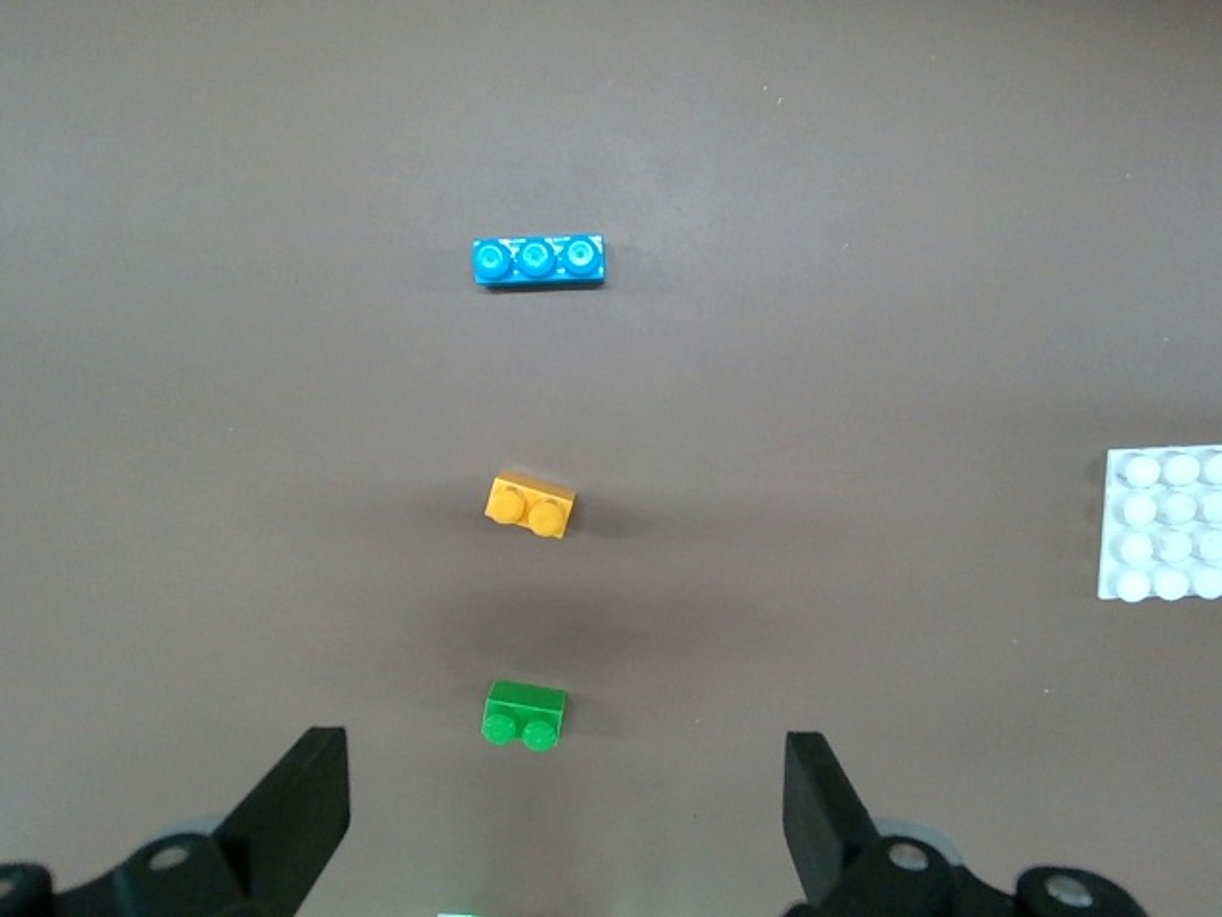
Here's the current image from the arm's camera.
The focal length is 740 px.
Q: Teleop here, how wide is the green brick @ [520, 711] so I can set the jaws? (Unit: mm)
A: about 60mm
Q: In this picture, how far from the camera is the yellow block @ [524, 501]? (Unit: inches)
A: about 22.1in
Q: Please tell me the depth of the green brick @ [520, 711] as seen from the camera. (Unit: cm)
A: about 59.5cm
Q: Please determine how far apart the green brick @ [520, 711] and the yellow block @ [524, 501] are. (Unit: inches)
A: about 6.9in
